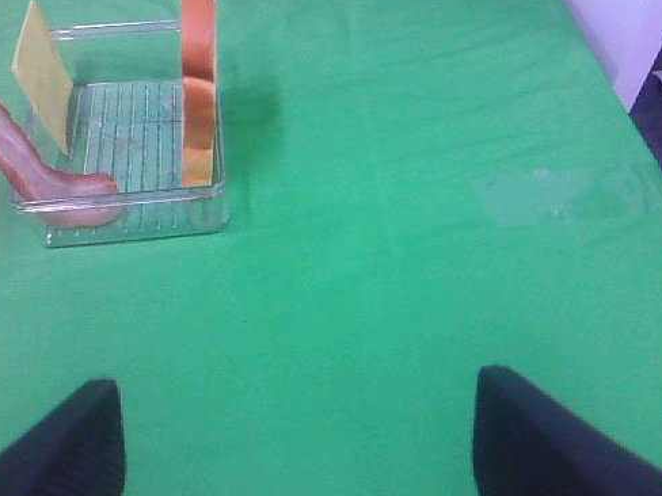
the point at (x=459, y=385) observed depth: 39 centimetres
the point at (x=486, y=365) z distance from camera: 40 centimetres
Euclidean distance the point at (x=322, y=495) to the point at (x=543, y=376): 14 centimetres
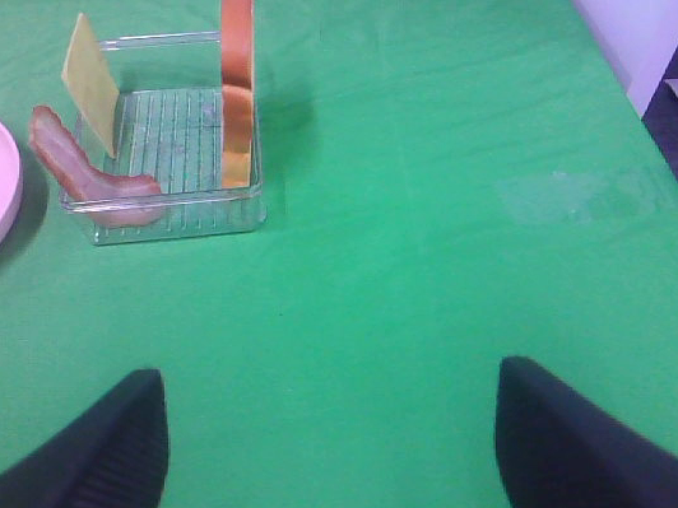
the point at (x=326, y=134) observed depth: 52 centimetres
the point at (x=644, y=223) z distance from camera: 46 centimetres
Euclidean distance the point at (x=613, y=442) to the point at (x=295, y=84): 51 centimetres
